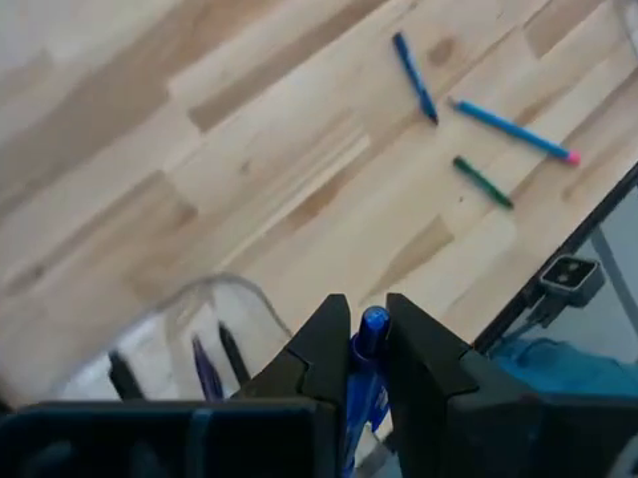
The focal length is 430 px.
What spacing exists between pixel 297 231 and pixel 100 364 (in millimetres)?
178

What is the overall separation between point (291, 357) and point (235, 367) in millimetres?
297

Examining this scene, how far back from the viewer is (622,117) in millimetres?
493

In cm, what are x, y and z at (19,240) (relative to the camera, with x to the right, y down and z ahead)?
(-20.1, 0.1, 29.1)

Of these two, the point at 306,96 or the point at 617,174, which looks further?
the point at 617,174

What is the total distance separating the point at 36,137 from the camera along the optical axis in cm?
28.9

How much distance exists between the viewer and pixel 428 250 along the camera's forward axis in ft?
1.349

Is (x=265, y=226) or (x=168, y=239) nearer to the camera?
(x=168, y=239)

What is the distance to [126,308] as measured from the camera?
0.319 meters

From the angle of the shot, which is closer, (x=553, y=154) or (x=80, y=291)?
(x=80, y=291)

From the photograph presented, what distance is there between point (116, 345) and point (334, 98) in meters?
0.258

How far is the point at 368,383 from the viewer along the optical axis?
3.88 inches

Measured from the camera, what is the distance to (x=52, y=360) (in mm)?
304

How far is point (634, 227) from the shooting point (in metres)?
1.967

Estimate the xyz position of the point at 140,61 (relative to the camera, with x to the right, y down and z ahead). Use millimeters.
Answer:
(-127, -126, 307)

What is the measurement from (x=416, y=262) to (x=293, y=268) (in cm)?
12.3

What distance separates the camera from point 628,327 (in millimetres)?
2016
